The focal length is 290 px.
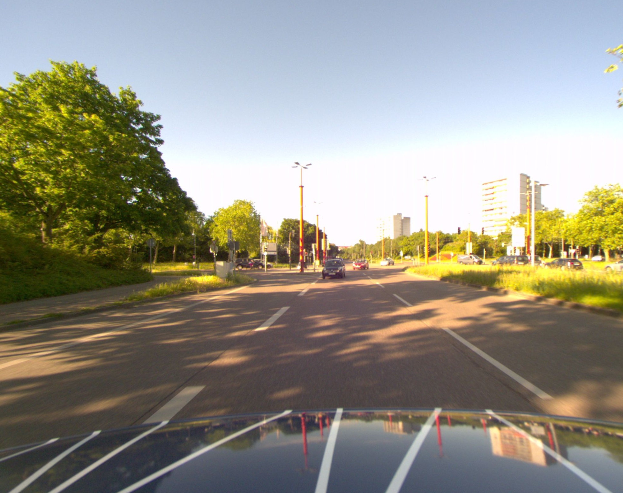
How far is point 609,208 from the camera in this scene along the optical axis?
169ft

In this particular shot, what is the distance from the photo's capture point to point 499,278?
11.6 metres

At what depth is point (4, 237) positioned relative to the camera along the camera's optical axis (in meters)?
13.0

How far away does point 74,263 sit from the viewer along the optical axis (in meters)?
16.2

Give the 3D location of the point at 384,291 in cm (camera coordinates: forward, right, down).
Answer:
(1357, 358, 216)

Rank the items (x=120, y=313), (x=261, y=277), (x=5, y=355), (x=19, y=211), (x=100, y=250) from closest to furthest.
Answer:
(x=5, y=355)
(x=120, y=313)
(x=100, y=250)
(x=19, y=211)
(x=261, y=277)

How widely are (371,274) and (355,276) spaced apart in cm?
256

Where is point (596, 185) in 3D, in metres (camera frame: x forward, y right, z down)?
(54.61, 58.54, -12.61)

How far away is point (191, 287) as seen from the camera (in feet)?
50.7

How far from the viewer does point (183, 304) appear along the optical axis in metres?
12.2

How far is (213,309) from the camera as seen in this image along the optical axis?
10.6 meters

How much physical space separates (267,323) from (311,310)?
2.02m

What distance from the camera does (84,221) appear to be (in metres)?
17.5

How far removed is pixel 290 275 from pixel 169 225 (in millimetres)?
11232

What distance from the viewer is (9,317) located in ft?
31.4

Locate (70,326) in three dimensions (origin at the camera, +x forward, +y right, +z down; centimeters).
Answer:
(895, -681, 231)

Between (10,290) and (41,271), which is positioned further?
(41,271)

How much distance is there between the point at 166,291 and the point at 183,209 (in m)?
14.1

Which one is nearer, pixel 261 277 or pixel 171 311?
pixel 171 311

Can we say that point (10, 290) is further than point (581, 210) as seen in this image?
No

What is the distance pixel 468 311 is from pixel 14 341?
1152cm

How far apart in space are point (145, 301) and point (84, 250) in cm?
721

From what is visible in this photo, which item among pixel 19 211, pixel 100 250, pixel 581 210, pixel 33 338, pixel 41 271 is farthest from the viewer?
pixel 581 210
